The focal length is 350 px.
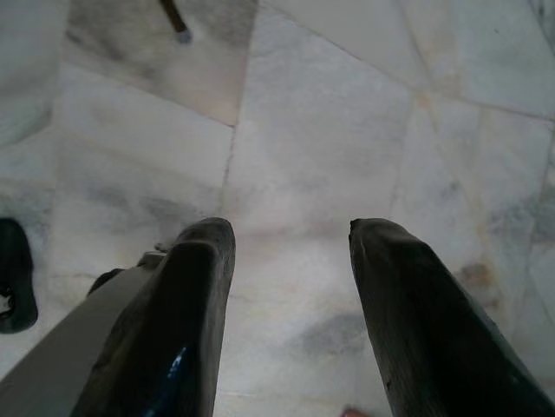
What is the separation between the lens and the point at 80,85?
1.983 ft

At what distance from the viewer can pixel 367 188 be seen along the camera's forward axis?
2.221 feet

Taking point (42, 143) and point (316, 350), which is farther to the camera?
point (316, 350)

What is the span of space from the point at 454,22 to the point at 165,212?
661 millimetres

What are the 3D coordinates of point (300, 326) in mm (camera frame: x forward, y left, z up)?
(677, -45, -236)

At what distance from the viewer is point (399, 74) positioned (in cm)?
67.1

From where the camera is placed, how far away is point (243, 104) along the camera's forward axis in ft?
2.097

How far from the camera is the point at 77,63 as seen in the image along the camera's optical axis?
60.2cm

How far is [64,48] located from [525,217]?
0.931m

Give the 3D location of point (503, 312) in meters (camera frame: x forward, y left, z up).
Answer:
(0.730, -0.472, -0.226)

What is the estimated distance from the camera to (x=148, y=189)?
62.7 centimetres

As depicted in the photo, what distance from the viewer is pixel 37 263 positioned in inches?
24.24

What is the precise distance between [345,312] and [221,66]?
0.516m

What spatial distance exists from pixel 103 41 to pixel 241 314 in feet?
1.786

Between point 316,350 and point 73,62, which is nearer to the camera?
point 73,62

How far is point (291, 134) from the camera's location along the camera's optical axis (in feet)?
2.143

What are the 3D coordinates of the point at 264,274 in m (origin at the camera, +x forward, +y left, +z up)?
(0.662, 0.023, -0.132)

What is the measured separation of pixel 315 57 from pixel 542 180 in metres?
0.532

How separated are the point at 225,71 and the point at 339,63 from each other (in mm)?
213

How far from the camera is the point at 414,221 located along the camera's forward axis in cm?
69.3
